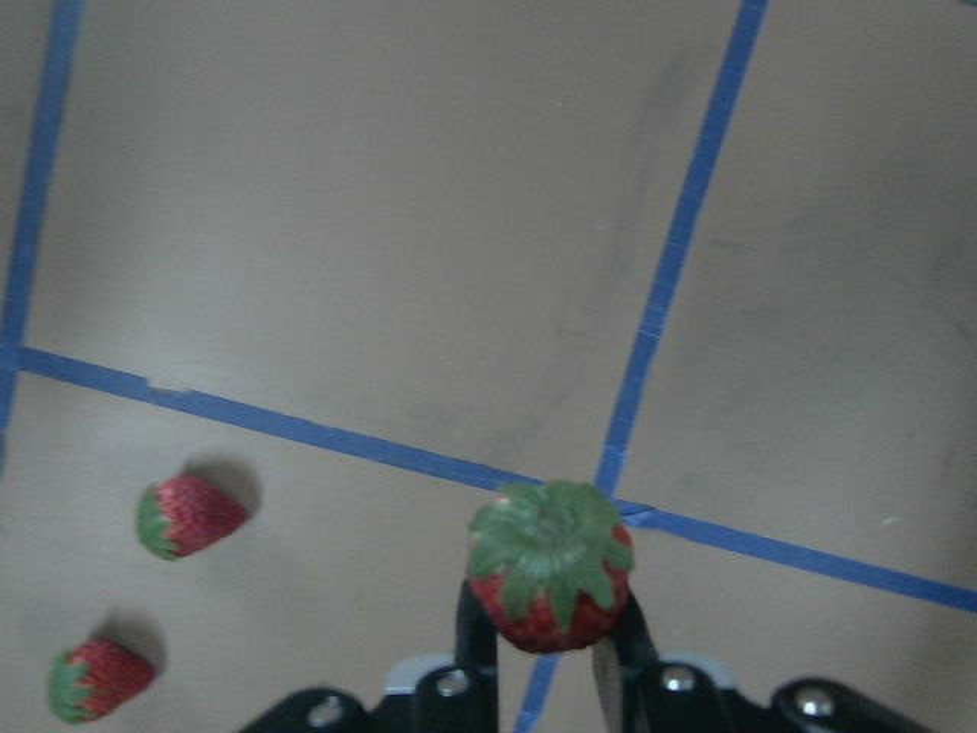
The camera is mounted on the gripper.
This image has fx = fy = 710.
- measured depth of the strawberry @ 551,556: 12.5 centimetres
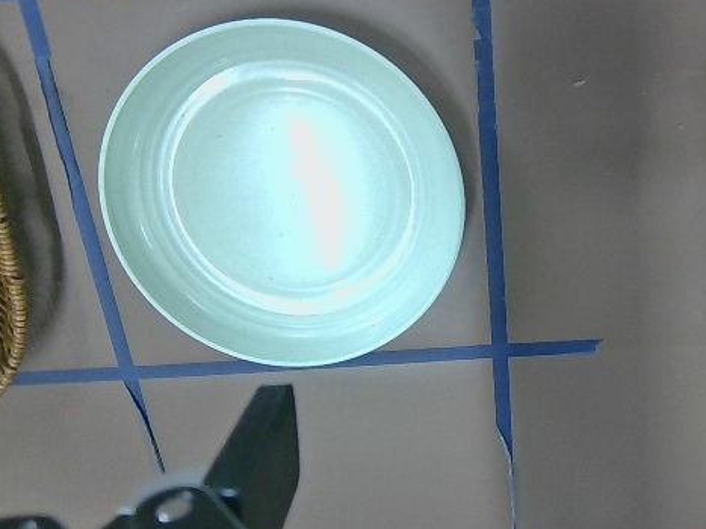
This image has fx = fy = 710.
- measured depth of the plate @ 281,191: 39.8 centimetres
